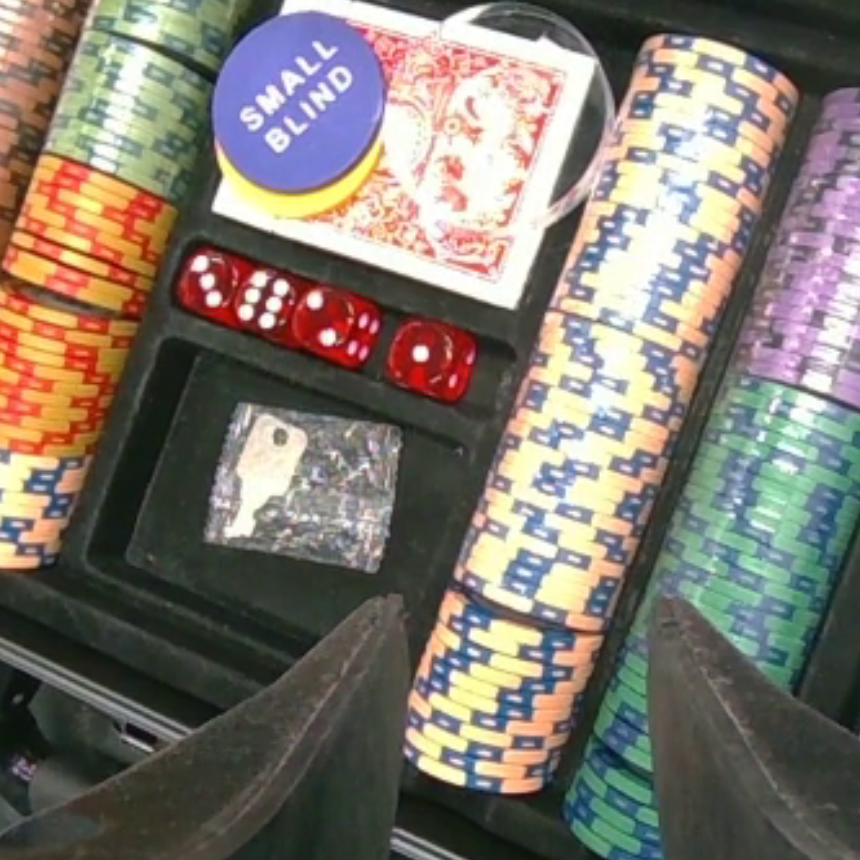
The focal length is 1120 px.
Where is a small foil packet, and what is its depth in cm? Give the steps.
Pixel: (303, 499)
Endpoints: (291, 556), (318, 413)
Size in pixels = √((318 − 291)² + (556 − 413)²) = 146 px
True size ≈ 4.0 cm
Distance = focal length × true size ÷ size in pixels = 1120 × 4.0 ÷ 146 = 30.7 cm
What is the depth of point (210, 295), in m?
0.300
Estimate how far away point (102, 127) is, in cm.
28.7
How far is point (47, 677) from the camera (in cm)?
27.5
